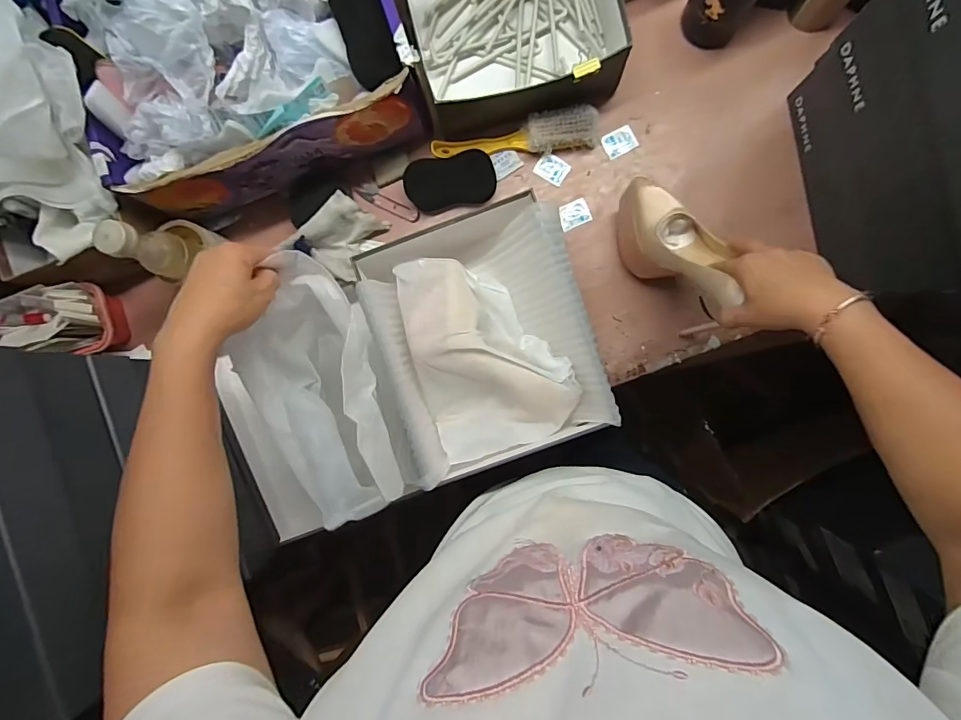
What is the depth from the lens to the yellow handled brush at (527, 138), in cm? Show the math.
Opposite edges: (431, 146), (599, 124)
True size across the view ~ 23.7 cm
Apparent size = sqrt((599 - 431)**2 + (146 - 124)**2) = 169 px
Focal length ~ 460 px
Distance = focal length * true size / apparent size = 460 * 23.7 / 169 = 64.5 cm
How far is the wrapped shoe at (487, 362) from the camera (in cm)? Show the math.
Opposite edges: (422, 258), (484, 458)
True size across the view ~ 27.2 cm
Apparent size = sqrt((484 - 422)**2 + (458 - 258)**2) = 209 px
Distance = focal length * true size / apparent size = 460 * 27.2 / 209 = 59.9 cm
